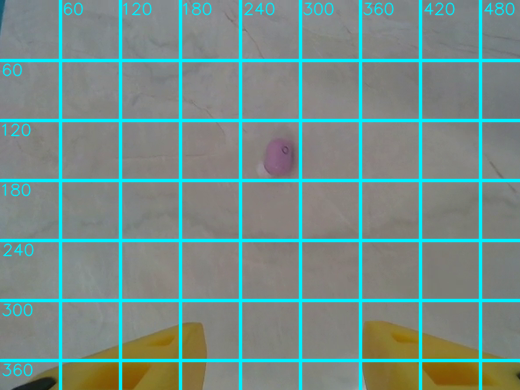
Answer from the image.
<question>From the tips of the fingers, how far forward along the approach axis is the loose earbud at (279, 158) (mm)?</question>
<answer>Approx. 127mm.</answer>
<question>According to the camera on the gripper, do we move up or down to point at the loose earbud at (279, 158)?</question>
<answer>I'd say up.</answer>
